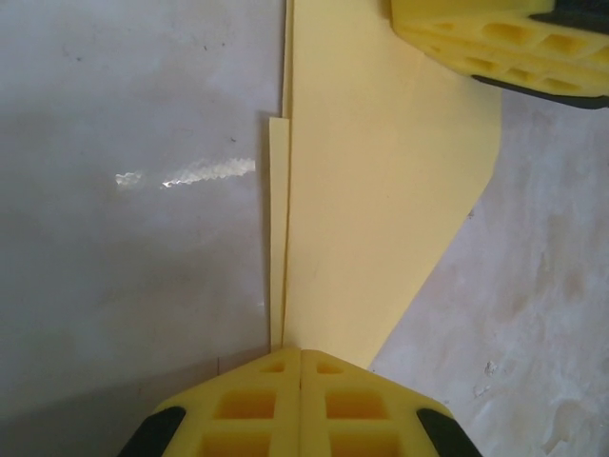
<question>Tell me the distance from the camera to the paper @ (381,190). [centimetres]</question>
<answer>Approximately 10.8 centimetres.</answer>
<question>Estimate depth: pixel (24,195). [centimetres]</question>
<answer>Approximately 6.1 centimetres.</answer>
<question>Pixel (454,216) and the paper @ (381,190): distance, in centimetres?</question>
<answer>Approximately 3.8 centimetres.</answer>
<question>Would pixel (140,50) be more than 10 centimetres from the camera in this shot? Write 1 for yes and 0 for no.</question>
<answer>0</answer>
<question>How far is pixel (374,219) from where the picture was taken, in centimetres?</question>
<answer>Approximately 10.8 centimetres.</answer>
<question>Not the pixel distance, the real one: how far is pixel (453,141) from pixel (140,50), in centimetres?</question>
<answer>Approximately 10.0 centimetres.</answer>
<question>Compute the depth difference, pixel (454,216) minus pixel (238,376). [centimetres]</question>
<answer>Approximately 5.5 centimetres.</answer>
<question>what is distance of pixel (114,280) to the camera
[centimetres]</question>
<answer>Approximately 7.0 centimetres.</answer>
